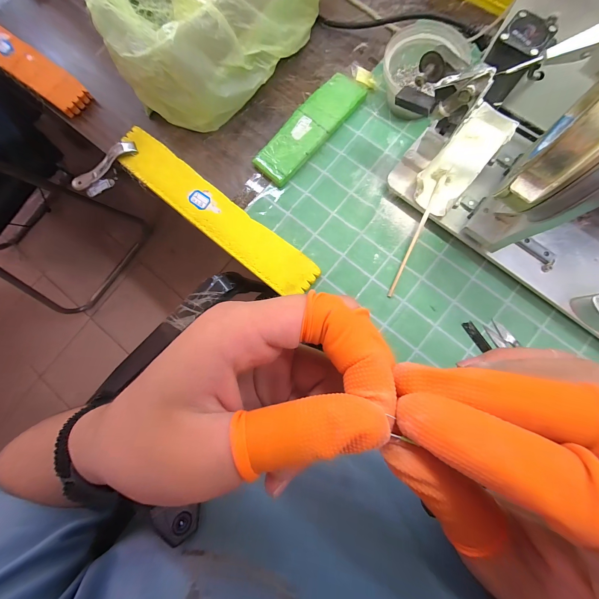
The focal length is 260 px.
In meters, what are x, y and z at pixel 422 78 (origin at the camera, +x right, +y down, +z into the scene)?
(0.106, -0.191, 0.224)

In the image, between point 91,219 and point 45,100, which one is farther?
point 91,219

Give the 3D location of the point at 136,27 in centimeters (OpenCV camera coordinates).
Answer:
(-18.2, -30.5, 28.9)

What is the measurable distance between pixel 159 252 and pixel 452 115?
112.3 cm

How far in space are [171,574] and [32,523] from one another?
12.5 cm

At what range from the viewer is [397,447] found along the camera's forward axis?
0.090 m

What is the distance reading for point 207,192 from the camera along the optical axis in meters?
0.350

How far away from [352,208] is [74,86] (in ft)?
1.505

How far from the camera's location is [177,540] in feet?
0.526

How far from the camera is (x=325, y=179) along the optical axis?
0.354 meters

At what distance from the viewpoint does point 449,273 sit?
0.327 meters

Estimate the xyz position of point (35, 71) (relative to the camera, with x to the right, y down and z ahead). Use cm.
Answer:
(-40.5, -34.9, 39.5)

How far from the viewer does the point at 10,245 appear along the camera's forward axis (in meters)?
1.137

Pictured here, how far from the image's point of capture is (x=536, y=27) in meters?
0.245

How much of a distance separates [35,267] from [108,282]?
13.32 inches

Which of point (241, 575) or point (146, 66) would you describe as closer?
point (241, 575)

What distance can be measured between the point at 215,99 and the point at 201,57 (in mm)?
41

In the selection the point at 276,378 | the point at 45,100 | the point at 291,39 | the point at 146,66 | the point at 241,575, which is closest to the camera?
the point at 276,378

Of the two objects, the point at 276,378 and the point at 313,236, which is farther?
the point at 313,236

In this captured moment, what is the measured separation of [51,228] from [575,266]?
1.654m

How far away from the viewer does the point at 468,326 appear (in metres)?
0.312

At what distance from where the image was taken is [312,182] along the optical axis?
13.95 inches

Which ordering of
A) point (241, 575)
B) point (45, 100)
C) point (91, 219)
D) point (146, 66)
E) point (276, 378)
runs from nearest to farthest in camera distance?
1. point (276, 378)
2. point (241, 575)
3. point (146, 66)
4. point (45, 100)
5. point (91, 219)
